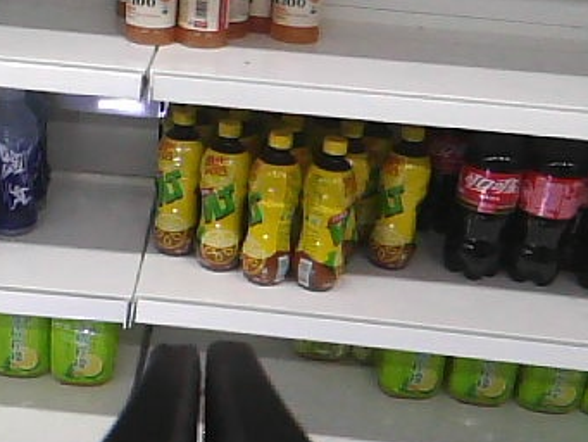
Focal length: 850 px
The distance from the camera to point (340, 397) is 52.7 in.
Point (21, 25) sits 35.9 in from the camera.
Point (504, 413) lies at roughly 54.0 in from the camera.
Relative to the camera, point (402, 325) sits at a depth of 43.0 in.
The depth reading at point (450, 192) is 49.6 in.
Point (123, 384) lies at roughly 42.7 in from the camera.
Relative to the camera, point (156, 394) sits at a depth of 3.9 in.
